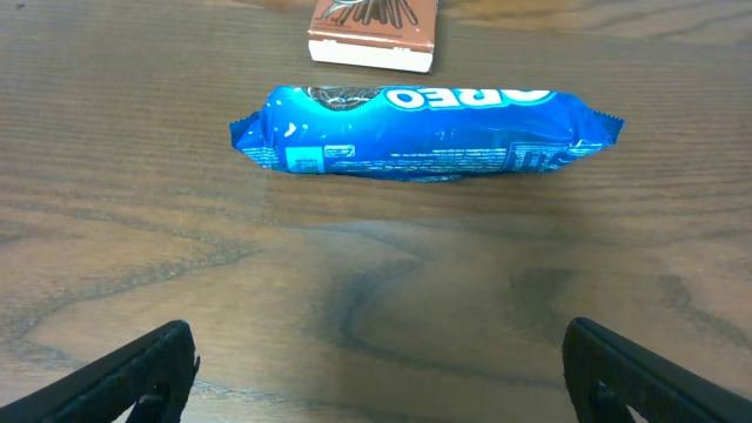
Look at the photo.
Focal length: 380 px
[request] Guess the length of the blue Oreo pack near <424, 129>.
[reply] Approx. 17.5 cm.
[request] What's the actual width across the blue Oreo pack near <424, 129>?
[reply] Approx. 4.7 cm.
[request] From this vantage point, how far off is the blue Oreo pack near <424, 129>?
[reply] Approx. 17.5 cm.
